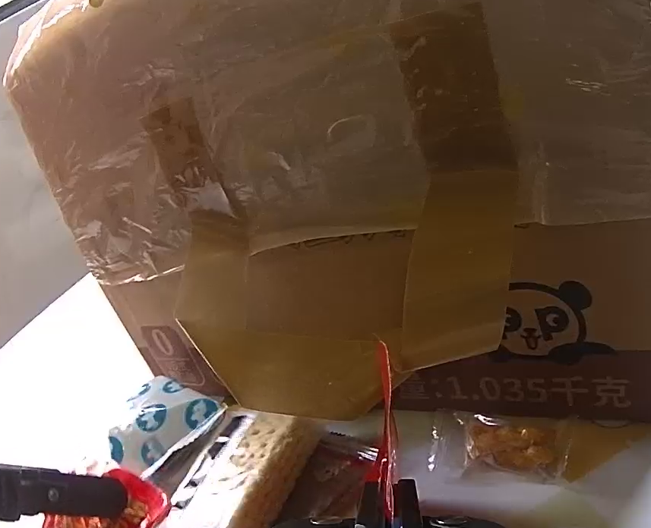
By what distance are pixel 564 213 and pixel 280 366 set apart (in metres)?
0.104

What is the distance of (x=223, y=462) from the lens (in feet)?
0.722

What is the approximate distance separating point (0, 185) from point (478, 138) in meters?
1.201

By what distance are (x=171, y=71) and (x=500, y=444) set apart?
0.187 meters

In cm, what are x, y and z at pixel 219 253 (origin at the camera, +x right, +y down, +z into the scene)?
(-4.3, -0.5, 23.2)

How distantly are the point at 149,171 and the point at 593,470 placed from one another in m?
0.212

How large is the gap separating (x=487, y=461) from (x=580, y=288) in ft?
0.251

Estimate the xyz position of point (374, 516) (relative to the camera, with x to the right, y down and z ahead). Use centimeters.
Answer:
(0.9, 4.9, 10.4)

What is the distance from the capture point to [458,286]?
0.515 ft

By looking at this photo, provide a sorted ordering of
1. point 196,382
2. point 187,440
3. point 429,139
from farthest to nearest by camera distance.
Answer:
point 196,382 > point 187,440 > point 429,139

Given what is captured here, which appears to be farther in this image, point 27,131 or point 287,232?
point 27,131

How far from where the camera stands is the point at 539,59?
0.142 metres

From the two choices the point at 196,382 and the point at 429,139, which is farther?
the point at 196,382

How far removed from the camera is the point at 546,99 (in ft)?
0.481

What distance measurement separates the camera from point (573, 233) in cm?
16.3

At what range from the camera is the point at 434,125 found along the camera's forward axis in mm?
166

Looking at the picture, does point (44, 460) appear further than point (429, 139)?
Yes

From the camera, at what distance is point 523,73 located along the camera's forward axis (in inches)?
5.74

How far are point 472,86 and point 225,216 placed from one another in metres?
0.111

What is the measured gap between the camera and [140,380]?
368 millimetres

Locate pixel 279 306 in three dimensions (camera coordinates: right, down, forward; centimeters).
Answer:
(-1.8, 1.6, 22.1)

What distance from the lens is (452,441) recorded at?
215 millimetres

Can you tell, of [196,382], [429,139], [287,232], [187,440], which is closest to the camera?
[429,139]
